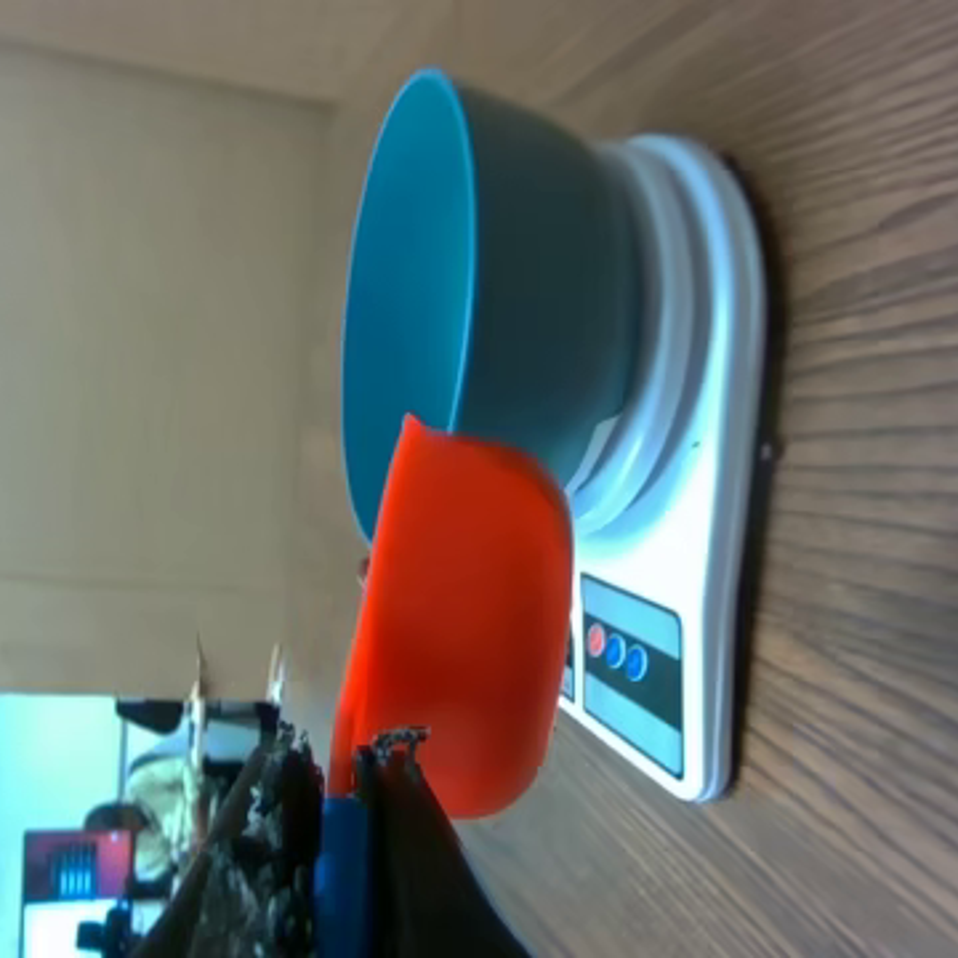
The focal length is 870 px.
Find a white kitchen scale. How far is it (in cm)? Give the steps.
Location: (661, 490)
Endpoints: (636, 768), (691, 145)
Span in pixels = sqrt((691 - 636)**2 + (768 - 145)**2) = 625 px
True span ~ 20.9 cm
Depth = focal length * true span / span in pixels = 870 * 20.9 / 625 = 29.1 cm
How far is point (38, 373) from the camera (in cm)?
102.7
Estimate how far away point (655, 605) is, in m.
0.284
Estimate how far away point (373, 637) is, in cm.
11.7
